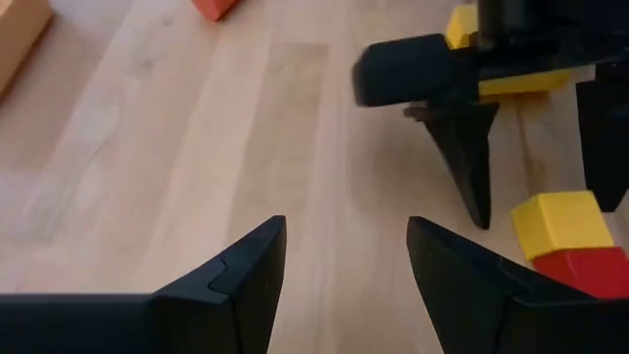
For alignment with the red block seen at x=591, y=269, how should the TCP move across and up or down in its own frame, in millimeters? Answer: right 123 mm, down 38 mm
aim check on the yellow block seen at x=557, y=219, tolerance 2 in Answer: no
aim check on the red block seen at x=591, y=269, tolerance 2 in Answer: no
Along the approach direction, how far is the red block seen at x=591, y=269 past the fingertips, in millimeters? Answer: approximately 33 mm
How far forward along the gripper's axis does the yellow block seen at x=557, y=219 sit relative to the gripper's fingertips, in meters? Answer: approximately 0.049 m
